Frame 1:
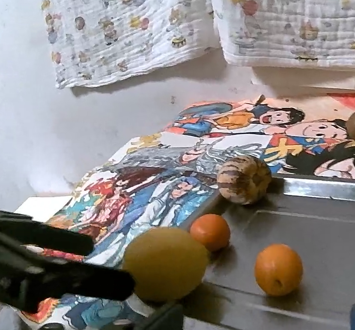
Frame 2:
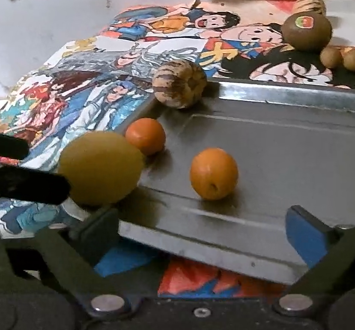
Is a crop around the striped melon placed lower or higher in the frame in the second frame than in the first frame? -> Higher.
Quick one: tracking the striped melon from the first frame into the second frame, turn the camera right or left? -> Left.
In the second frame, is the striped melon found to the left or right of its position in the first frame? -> Left.
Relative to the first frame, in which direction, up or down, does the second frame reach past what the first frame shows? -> Down.
